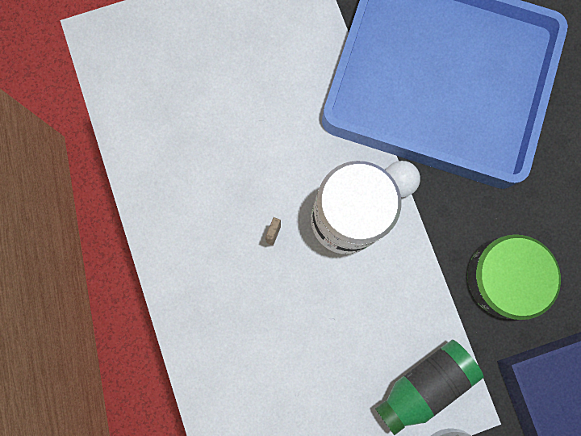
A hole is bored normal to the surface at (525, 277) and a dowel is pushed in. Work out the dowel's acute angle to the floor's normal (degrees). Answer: approx. 0°
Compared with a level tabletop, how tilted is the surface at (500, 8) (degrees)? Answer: approx. 90°
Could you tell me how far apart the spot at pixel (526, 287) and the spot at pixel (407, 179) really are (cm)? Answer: approx. 15.9 cm
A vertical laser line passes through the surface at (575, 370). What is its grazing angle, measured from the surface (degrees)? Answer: approx. 90°
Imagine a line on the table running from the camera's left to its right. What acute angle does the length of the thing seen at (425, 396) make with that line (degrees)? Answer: approx. 35°
